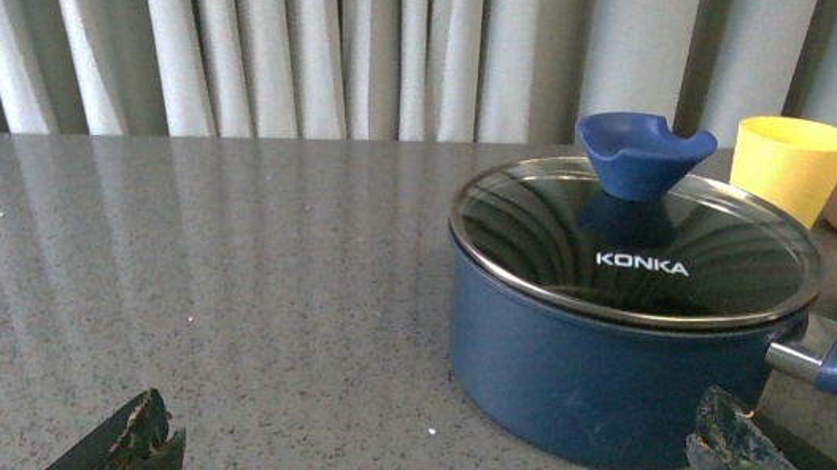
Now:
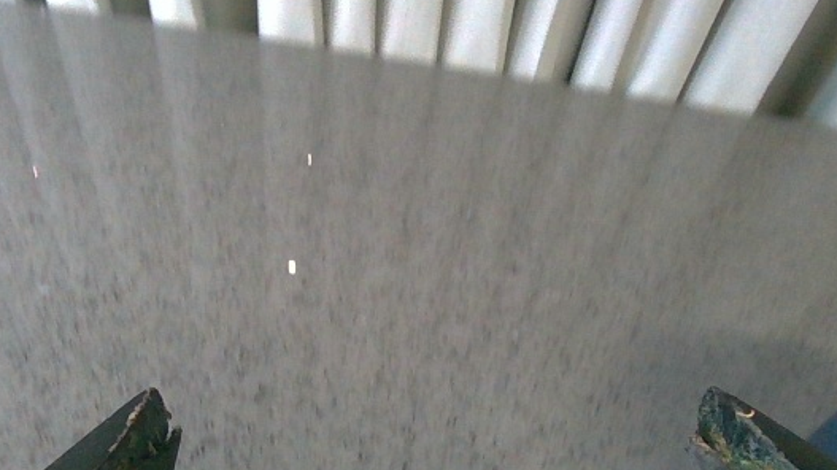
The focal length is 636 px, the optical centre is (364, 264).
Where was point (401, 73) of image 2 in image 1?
[275, 151]
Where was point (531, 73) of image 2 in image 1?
[365, 135]
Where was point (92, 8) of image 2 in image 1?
[44, 130]
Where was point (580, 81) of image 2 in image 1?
[402, 135]
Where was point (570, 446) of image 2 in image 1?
[355, 302]
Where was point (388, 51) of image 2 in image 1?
[262, 136]
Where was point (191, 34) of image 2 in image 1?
[118, 142]
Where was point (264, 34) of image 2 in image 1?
[173, 135]
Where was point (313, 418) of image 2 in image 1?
[189, 304]
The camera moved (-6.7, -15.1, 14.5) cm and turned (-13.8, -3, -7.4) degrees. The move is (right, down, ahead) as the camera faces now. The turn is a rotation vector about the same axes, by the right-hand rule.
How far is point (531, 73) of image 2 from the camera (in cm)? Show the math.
Match in image 1: (365, 135)
Lens distortion: small
Without the rotation = (365, 135) rotated by (13.8, 3, 7.4) degrees = (428, -33)
Disparity in y = -33 − 73 = -106 px
Pixels from centre = -33 − 264 = -297 px
Depth = (focal length × move down − pixels from centre × move ahead) ÷ disparity = (636 × (-15.1) − (-297) × 14.5) ÷ (-106) = (-9603.6 − (-4306.5)) ÷ (-106) = -5297.1 ÷ (-106) = 50.0 cm
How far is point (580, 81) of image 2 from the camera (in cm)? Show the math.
Match in image 1: (402, 135)
Lens distortion: small
Without the rotation = (402, 135) rotated by (13.8, 3, 7.4) degrees = (468, -28)
Disparity in x = 468 − 580 = -112 px
Pixels from centre = 468 − 364 = 104 px
Depth = (focal length × move right − pixels from centre × move ahead) ÷ disparity = (636 × (-6.7) − 104 × 14.5) ÷ (-112) = (-4261.2 − 1508) ÷ (-112) = -5769.2 ÷ (-112) = 51.5 cm
